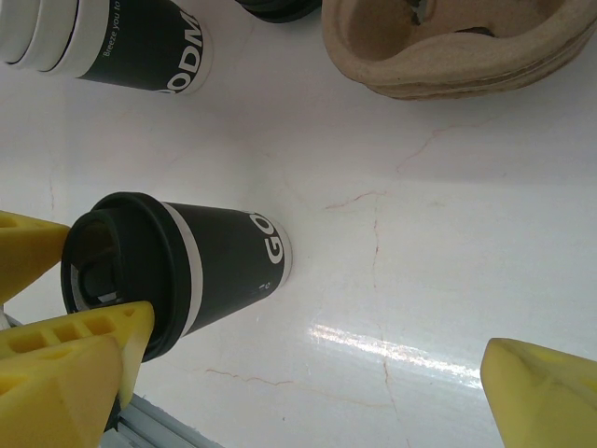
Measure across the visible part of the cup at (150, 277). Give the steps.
True size ≈ 11.7 cm
Edges: (62, 263), (264, 297)
Size in the image = √((264 − 62)² + (297 − 263)²) = 205 px
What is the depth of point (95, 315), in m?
0.138
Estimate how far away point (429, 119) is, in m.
0.205
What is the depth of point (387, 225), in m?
0.223
